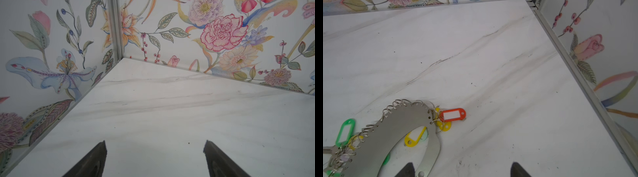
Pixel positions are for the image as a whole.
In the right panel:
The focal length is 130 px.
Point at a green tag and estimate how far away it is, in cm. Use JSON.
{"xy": [345, 132], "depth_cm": 23.4}
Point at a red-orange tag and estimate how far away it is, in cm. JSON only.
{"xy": [453, 114], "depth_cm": 24.4}
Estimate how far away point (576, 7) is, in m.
0.339
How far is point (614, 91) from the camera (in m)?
0.277
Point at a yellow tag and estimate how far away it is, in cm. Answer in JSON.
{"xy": [414, 138], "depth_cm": 22.8}
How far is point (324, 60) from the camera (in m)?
0.310
